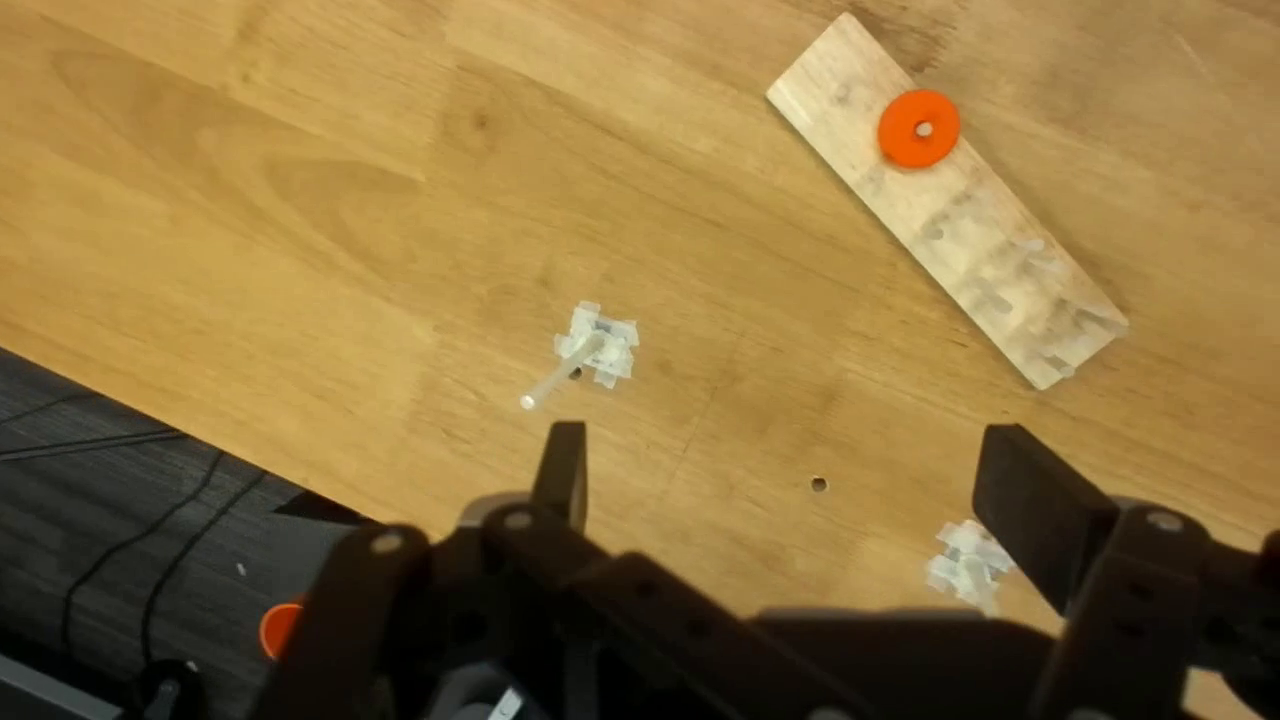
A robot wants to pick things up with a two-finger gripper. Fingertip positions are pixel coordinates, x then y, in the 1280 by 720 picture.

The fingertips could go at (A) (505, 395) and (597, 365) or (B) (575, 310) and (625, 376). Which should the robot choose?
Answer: A

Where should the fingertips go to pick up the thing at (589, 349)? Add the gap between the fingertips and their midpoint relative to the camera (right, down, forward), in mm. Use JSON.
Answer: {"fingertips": [[538, 355], [575, 397]], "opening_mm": 28, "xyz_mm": [-43, 6, 368]}

